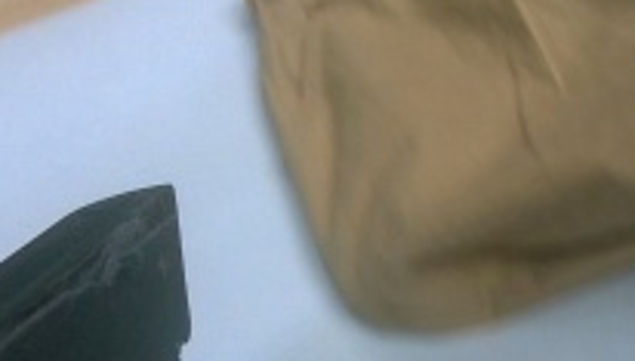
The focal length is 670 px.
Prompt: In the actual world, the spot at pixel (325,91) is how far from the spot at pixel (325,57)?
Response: ~1.9 cm

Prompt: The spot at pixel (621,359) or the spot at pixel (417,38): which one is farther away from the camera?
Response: the spot at pixel (417,38)

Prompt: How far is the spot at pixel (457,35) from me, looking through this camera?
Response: ~28.4 cm

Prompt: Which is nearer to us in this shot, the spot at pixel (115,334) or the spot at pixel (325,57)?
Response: the spot at pixel (115,334)

